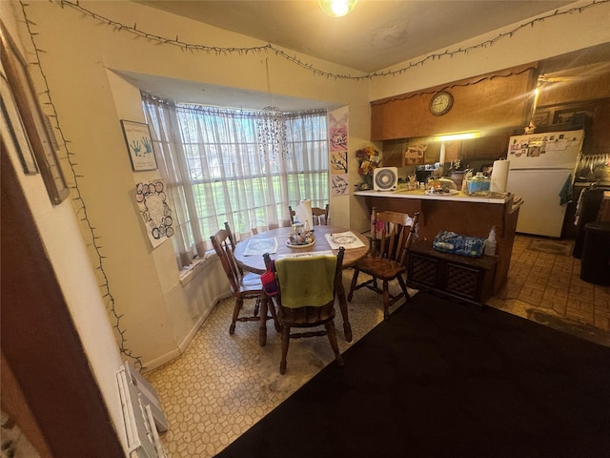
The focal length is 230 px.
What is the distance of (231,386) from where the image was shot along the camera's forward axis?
62.6 inches

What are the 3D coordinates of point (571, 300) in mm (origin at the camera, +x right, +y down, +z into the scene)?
(2547, 679, 2234)

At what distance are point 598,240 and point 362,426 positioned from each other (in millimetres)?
3095

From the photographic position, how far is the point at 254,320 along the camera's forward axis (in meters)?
2.01

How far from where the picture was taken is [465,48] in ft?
7.77

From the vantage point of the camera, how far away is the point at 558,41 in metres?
1.95

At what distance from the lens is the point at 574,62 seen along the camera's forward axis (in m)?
2.12

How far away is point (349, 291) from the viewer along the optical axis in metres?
2.50

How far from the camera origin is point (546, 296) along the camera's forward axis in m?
2.32

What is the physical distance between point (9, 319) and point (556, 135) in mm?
5410

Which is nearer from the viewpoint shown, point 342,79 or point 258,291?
point 258,291

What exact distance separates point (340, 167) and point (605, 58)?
8.24 ft

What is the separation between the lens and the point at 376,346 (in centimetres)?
183

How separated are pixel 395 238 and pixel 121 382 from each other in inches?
87.3

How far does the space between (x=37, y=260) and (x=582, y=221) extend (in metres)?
5.00

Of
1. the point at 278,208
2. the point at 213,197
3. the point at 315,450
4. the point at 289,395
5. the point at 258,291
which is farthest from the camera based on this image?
the point at 278,208

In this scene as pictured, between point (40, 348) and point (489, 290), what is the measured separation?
2925 mm

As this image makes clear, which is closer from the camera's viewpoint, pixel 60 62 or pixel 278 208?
pixel 60 62

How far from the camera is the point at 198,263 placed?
7.28 ft

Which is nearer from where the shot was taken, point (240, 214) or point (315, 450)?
point (315, 450)

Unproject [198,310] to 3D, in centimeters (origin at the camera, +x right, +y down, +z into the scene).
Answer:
(-101, 77, 221)

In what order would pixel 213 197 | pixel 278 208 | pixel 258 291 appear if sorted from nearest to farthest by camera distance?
pixel 258 291, pixel 213 197, pixel 278 208

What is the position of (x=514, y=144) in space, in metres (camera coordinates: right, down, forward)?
(3.41, -1.37, 3.81)
